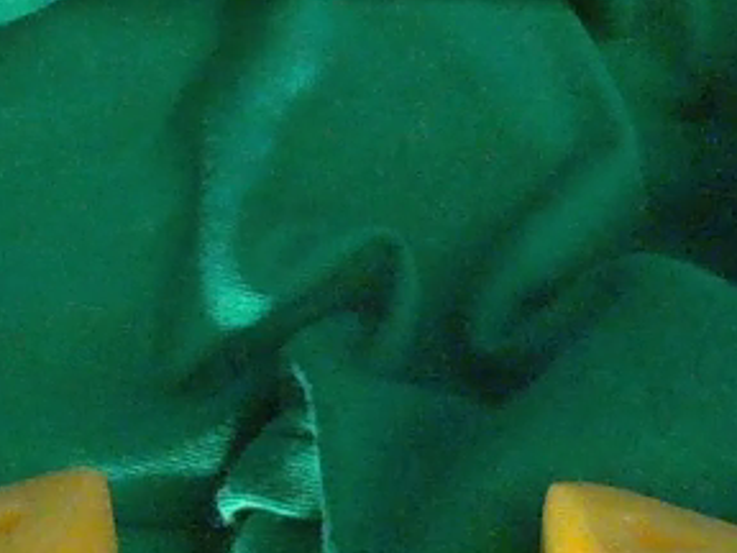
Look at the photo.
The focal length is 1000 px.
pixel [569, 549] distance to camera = 88 mm
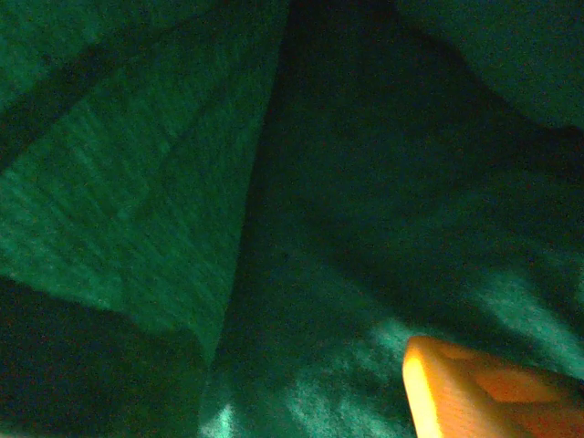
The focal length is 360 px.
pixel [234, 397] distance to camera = 151 mm
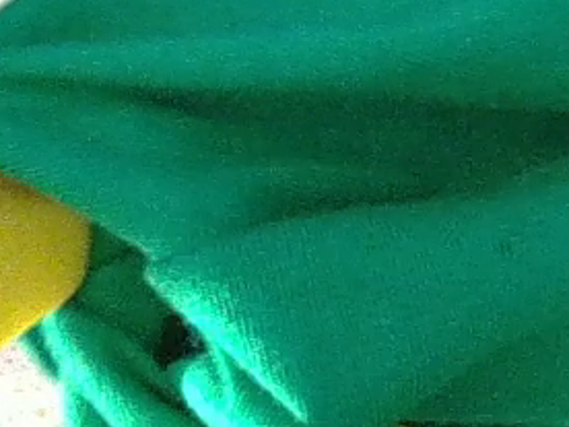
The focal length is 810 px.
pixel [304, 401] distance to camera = 76 mm
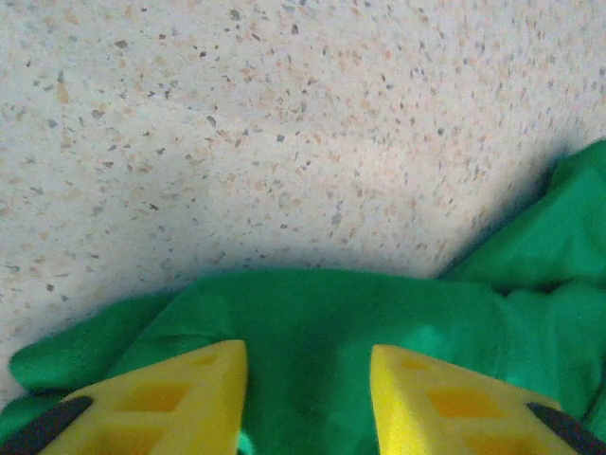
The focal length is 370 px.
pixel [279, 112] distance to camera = 137 mm
